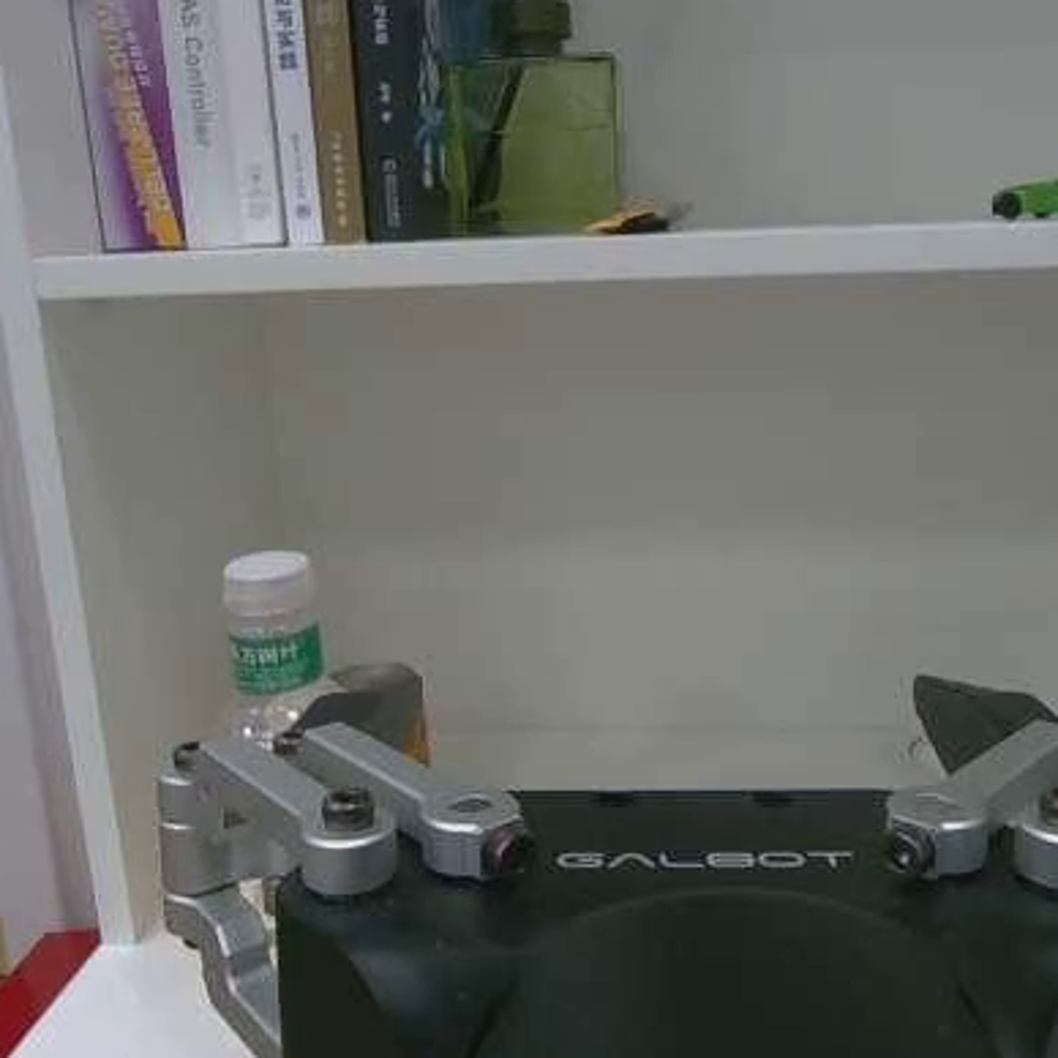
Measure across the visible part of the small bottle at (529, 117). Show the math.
True size ≈ 8.9 cm
Edges: (449, 120), (621, 114)
Apparent size = √((621 − 449)² + (120 − 114)²) = 172 px
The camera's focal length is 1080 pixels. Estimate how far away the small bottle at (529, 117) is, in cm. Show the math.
Distance = focal length × true size / apparent size = 1080 × 8.9 / 172 = 55.9 cm
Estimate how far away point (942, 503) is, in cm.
70.7
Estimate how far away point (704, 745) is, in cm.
73.2
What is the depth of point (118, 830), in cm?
52.9
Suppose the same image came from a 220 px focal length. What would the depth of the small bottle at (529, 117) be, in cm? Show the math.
Distance = focal length × true size / apparent size = 220 × 8.9 / 172 = 11.4 cm
